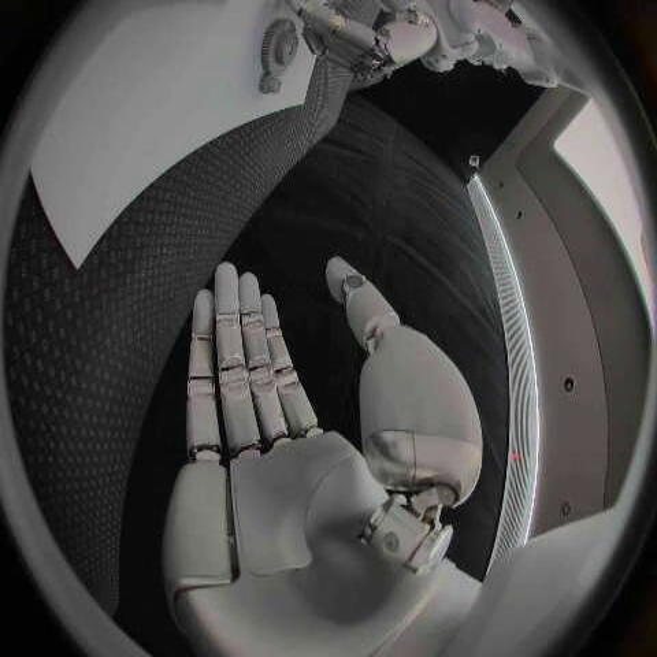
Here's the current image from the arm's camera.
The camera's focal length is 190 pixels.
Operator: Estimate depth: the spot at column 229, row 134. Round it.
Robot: about 14 centimeters
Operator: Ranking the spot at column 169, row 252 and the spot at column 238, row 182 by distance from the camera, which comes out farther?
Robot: the spot at column 238, row 182
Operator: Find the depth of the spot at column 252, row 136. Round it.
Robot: about 18 centimeters
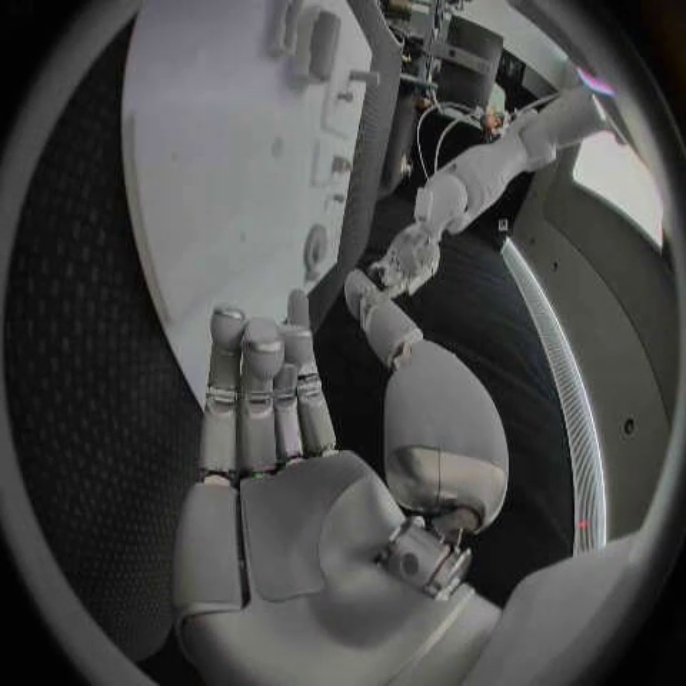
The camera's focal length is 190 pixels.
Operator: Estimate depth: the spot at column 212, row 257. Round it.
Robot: about 13 centimeters
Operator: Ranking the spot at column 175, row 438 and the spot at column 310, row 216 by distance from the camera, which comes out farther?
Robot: the spot at column 310, row 216
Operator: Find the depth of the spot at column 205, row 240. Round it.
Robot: about 11 centimeters
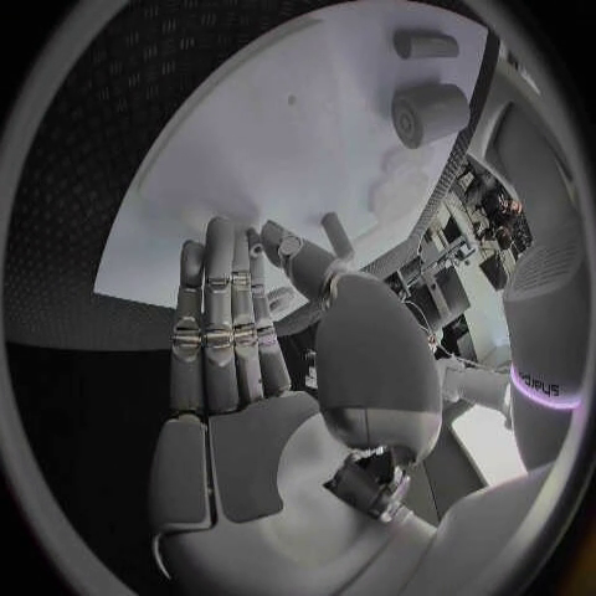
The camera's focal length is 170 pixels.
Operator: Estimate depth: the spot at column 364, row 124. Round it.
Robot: about 9 centimeters
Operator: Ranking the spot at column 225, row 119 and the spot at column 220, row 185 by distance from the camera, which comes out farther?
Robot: the spot at column 220, row 185
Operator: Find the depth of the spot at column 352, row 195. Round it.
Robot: about 15 centimeters
